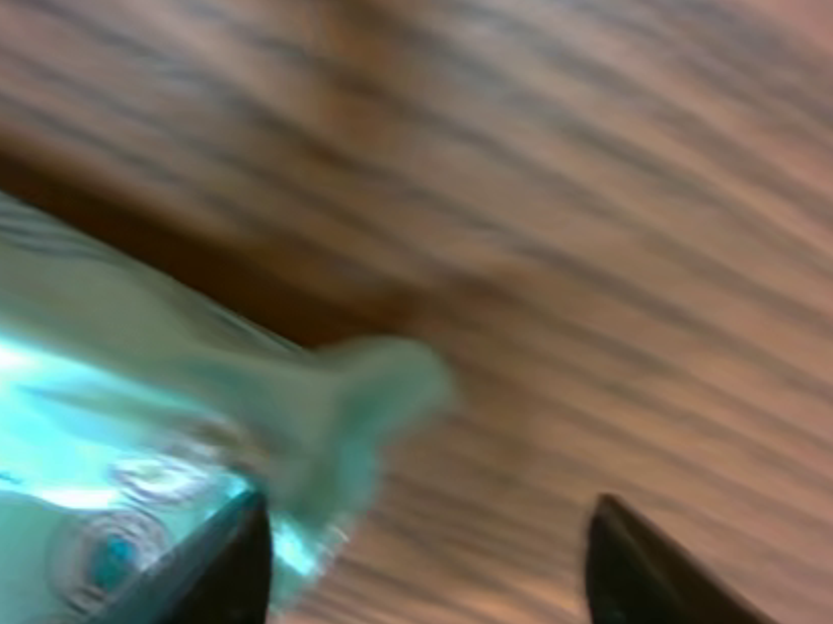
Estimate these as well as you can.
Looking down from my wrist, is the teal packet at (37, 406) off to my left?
Yes
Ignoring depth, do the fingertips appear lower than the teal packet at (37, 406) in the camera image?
Yes
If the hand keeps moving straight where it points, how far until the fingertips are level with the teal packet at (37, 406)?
7 mm
